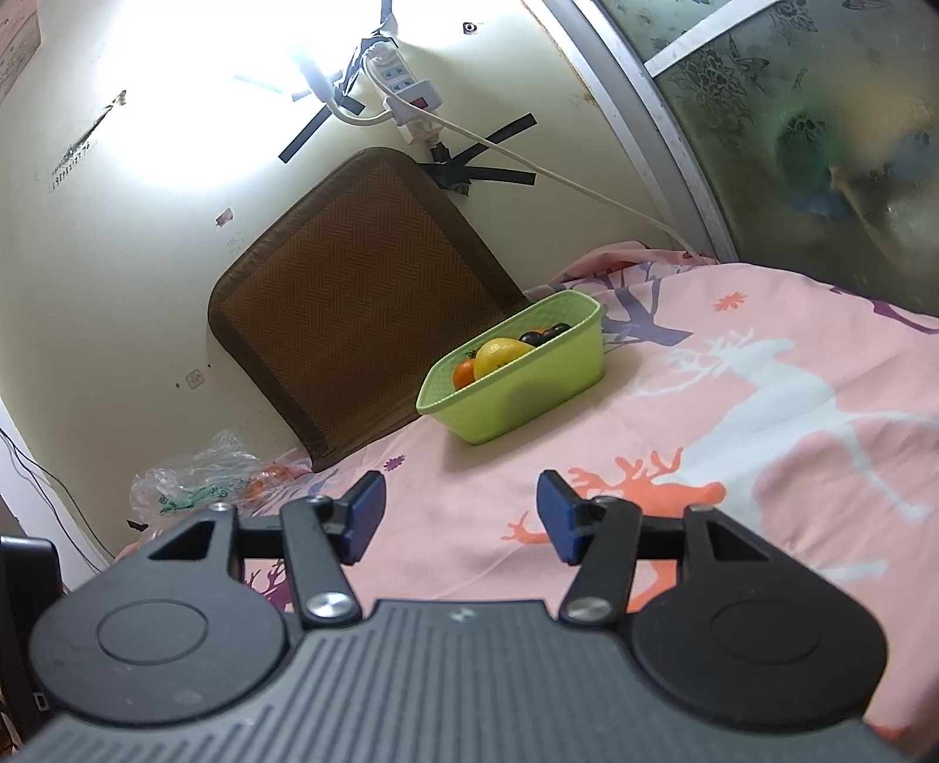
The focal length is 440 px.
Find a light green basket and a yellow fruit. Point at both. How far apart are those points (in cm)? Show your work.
Light green basket: at (558, 369), depth ≈ 33.3 cm
Yellow fruit: at (500, 351), depth ≈ 34.8 cm
Difference across the image ≈ 4.7 cm
Depth difference = 34.8 - 33.3 = 1.5 cm
Straight-line distance = √(difference across the image² + depth difference²) = √(4.7² + 1.5²) = 4.9 cm
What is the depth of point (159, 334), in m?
0.600
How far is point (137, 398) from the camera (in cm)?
62.8
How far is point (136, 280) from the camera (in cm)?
57.3
